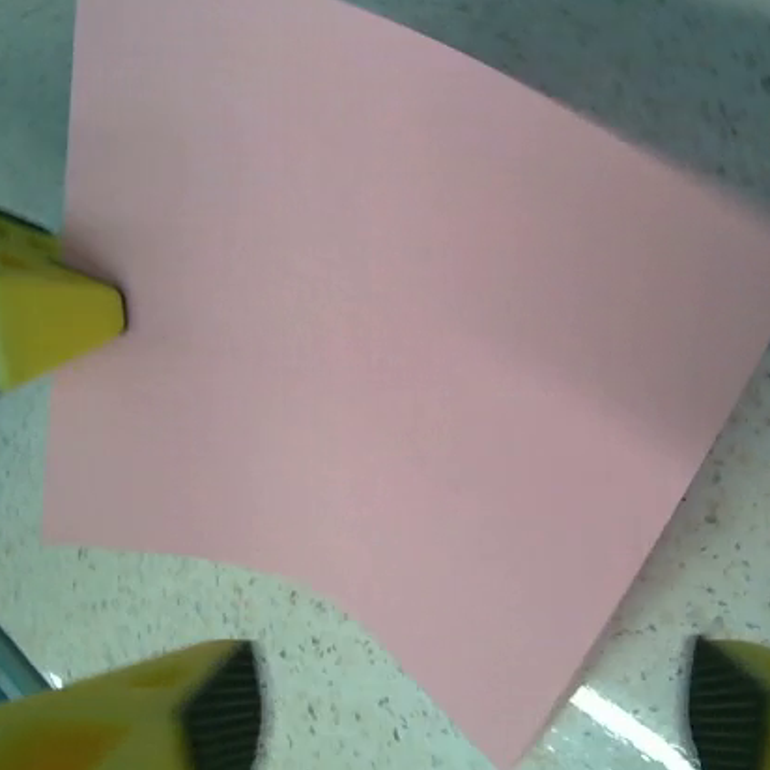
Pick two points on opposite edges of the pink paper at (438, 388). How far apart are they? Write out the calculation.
True span ≈ 19.1 cm
Opposite edges: (68, 201), (673, 507)
Span in the image = √((673 − 68)² + (507 − 201)²) = 678 px
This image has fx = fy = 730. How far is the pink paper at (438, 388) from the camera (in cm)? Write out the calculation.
Depth = focal length × true span / span in the image = 730 × 19.1 / 678 = 20.6 cm
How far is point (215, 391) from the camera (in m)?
0.225
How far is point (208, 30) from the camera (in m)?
0.182
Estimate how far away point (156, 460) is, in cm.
23.7
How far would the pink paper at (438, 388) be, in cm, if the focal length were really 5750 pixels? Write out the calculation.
Depth = focal length × true span / span in the image = 5750 × 19.1 / 678 = 162.0 cm
